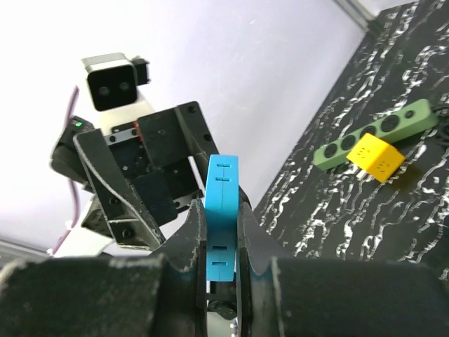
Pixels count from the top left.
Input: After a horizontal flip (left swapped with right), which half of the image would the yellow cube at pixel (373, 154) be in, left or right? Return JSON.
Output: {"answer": "left"}
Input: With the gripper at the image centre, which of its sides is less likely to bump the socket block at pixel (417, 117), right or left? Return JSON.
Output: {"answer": "left"}
